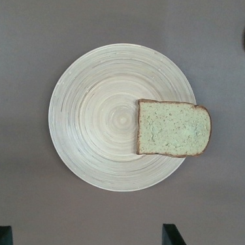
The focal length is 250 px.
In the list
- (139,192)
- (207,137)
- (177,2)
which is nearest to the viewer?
(207,137)

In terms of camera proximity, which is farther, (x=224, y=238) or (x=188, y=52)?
(x=224, y=238)

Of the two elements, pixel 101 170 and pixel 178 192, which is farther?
pixel 178 192

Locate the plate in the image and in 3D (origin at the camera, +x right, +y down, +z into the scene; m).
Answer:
(96, 128), at (-0.056, 0.013, 0.540)

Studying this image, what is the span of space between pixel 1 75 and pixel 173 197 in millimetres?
463

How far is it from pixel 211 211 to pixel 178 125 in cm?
23.2

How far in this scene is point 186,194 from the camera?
57.6 cm

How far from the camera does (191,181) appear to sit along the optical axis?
1.880ft

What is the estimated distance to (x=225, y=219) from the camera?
0.586 m

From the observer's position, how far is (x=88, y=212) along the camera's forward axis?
0.569 m

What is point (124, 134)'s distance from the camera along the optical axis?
1.792 feet

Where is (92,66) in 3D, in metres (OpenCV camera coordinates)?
(-0.060, -0.110, 0.507)

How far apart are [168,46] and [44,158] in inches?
14.10

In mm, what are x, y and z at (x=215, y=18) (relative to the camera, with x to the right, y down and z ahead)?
(189, -211, 536)

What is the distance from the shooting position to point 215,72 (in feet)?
1.800

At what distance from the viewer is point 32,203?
1.834 ft

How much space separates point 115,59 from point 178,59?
13.6cm

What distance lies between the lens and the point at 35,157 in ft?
1.801
